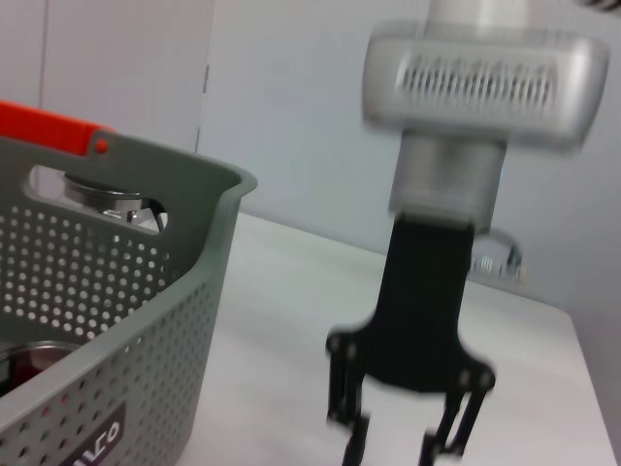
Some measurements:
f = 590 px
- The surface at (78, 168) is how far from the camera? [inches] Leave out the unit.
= 16.3
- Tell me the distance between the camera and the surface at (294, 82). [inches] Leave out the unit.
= 34.6
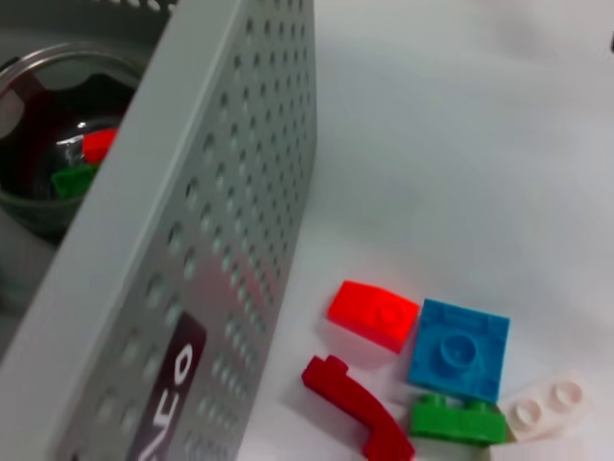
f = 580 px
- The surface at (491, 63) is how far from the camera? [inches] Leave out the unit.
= 11.1
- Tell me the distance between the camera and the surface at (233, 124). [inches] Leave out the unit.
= 5.0
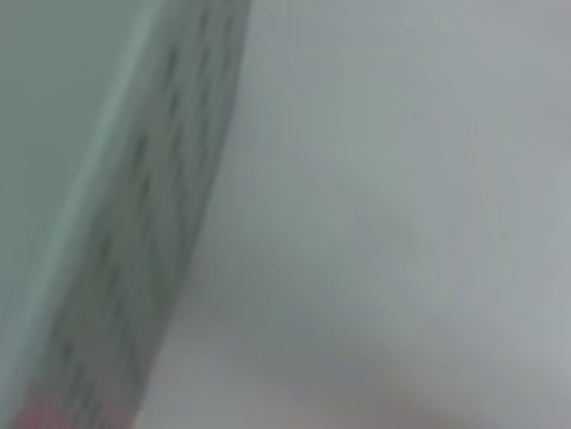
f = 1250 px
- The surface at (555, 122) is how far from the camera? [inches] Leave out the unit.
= 9.0
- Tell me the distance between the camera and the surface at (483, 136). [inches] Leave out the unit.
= 9.0
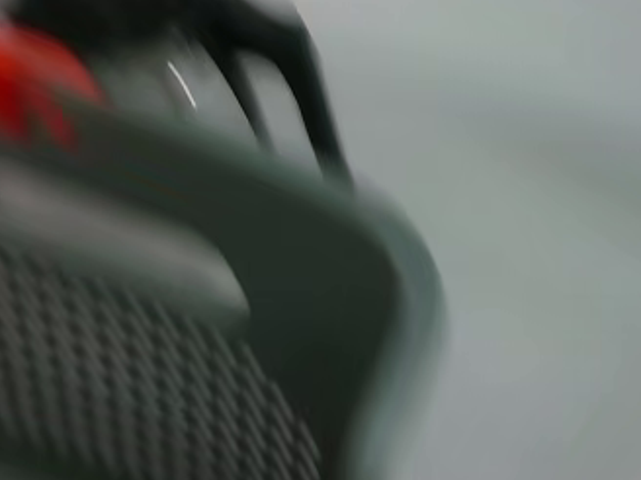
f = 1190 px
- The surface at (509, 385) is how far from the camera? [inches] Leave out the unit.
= 19.5
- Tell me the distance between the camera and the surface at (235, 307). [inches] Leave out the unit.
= 14.0
